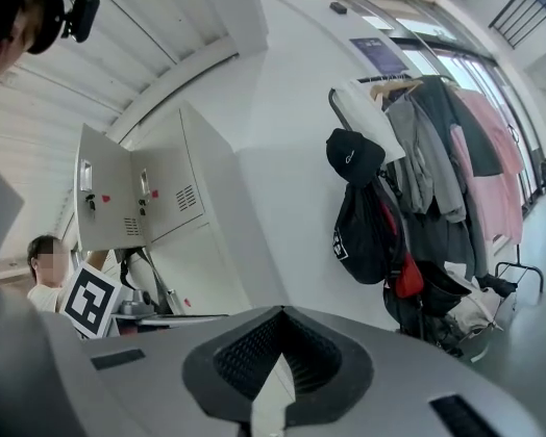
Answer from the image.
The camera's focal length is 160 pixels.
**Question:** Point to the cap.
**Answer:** (x=352, y=156)

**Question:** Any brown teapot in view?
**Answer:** nope

